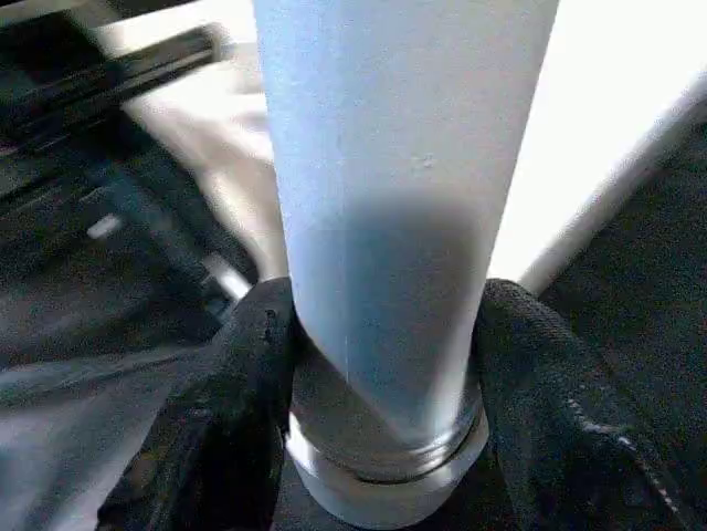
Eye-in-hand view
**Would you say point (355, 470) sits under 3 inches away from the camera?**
no

